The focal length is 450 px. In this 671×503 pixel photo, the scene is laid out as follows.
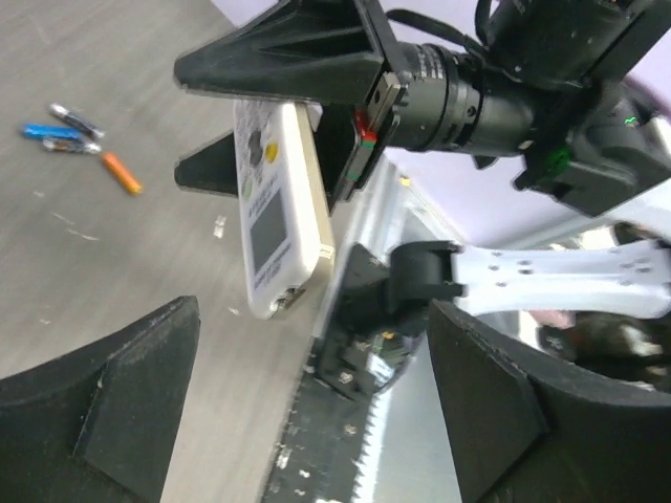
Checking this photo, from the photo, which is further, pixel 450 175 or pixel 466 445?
pixel 450 175

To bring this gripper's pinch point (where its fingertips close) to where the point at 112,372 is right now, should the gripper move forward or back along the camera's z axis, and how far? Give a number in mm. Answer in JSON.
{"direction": "back", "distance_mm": 62}

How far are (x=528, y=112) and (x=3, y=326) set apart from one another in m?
0.366

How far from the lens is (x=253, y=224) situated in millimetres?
179

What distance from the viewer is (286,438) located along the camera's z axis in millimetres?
430

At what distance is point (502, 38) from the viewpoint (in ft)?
0.734

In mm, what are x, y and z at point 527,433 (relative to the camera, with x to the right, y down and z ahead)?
(34, 32, 80)

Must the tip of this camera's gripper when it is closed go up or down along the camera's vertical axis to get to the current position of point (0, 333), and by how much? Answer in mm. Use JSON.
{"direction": "down", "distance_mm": 38}

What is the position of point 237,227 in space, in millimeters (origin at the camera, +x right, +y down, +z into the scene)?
(-105, -25, 481)

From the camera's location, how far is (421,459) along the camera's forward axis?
1.818 ft

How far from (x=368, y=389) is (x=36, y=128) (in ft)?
1.359

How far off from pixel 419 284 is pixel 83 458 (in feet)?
1.291

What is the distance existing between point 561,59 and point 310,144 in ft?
0.439

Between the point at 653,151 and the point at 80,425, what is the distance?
311mm

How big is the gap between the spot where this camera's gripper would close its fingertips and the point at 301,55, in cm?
11.0

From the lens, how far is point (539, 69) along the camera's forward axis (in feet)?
0.733

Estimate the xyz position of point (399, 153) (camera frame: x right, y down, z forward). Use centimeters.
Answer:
(10.5, -16.1, 74.8)

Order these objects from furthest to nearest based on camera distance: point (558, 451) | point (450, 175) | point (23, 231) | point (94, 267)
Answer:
point (450, 175) > point (94, 267) > point (23, 231) > point (558, 451)

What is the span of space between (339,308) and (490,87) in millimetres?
337

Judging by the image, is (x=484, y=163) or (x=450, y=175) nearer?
(x=484, y=163)

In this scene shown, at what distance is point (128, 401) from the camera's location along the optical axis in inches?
3.66

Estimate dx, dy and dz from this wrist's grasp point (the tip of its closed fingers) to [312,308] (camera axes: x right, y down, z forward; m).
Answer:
(-0.018, 0.047, 0.368)

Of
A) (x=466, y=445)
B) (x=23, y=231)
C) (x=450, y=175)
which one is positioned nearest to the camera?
(x=466, y=445)

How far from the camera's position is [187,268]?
42.0 centimetres

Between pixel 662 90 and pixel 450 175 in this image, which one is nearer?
pixel 662 90

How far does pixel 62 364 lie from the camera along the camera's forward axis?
0.088 meters

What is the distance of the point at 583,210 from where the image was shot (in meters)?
0.285
